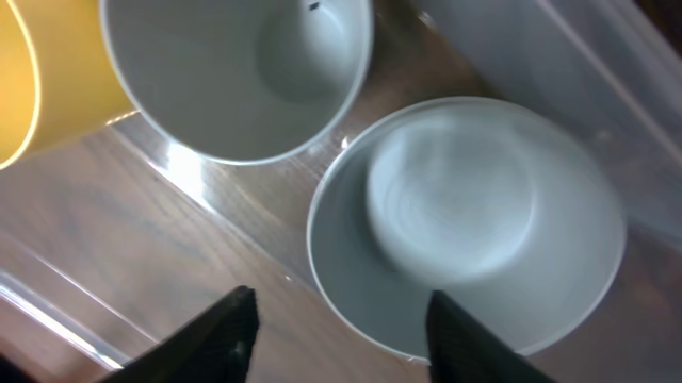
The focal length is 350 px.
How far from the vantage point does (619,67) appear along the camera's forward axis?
0.555ft

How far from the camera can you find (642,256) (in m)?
0.201

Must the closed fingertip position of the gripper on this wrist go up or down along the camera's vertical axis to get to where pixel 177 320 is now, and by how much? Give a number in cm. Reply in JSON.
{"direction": "down", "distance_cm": 5.9}

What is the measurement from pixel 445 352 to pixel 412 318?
0.112 m

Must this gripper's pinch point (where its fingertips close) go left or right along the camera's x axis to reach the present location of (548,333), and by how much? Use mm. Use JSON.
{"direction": "right", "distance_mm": 94}

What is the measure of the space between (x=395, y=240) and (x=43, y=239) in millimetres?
237

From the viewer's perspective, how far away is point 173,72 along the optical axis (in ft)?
0.381

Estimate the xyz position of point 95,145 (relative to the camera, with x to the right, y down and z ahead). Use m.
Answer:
(-0.147, -0.027, 0.208)

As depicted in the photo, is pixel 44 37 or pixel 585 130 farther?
pixel 585 130

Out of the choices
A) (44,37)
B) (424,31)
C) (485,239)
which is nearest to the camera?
(44,37)

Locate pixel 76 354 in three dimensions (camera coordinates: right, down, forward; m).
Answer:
(-0.202, 0.128, 0.265)

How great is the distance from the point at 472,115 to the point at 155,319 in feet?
0.819

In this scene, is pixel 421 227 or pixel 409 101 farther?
pixel 421 227

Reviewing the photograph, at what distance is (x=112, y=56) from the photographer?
0.325 ft

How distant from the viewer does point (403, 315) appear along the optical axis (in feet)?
0.605

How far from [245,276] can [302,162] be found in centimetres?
8.8

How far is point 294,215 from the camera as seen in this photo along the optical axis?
21.0 cm

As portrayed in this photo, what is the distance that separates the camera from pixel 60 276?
242mm

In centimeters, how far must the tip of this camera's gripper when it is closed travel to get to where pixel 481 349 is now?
4.2

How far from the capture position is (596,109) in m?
0.176

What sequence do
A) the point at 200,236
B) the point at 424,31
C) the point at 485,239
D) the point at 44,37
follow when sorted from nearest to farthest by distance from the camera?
the point at 44,37
the point at 424,31
the point at 485,239
the point at 200,236

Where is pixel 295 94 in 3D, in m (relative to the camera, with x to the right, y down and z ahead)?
(-0.022, -0.051, 0.183)

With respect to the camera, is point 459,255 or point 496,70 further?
point 459,255

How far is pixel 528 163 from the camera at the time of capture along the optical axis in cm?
18.1

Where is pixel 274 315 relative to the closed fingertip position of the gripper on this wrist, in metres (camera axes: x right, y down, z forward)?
(-0.043, 0.051, 0.141)

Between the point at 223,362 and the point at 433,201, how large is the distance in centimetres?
15.3

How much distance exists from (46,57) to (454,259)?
0.675ft
